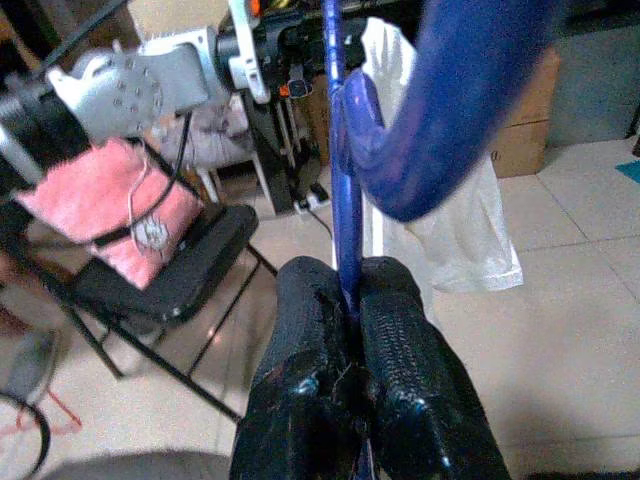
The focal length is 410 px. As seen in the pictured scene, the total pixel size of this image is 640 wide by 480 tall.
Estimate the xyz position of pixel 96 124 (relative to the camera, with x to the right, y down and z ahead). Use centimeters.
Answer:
(-15.3, -7.6, 27.6)

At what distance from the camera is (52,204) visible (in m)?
0.78

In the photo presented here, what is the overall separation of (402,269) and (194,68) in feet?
0.86

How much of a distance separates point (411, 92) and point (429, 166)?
0.01m

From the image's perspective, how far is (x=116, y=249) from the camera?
830mm

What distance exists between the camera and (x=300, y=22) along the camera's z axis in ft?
0.94

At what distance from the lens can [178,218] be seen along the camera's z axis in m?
0.91

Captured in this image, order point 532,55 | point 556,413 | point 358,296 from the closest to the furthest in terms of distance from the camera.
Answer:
point 532,55
point 358,296
point 556,413

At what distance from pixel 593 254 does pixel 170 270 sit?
104.4 centimetres

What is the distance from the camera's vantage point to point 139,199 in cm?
86.9

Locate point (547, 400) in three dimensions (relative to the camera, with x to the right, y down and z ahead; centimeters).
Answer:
(47.5, 34.6, 84.1)

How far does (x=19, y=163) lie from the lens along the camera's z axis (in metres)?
0.26

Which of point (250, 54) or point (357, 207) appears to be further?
point (250, 54)

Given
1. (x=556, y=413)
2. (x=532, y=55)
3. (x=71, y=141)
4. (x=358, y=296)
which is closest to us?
(x=532, y=55)

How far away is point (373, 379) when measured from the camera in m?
0.06

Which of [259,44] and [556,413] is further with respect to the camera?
[556,413]

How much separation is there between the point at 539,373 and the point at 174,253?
83.7 cm

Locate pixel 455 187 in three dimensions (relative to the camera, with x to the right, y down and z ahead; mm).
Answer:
(23, -8, 68)

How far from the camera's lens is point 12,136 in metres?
0.25

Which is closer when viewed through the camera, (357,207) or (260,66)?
(357,207)

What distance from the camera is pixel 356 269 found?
85 mm

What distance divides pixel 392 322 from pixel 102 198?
88.5 centimetres
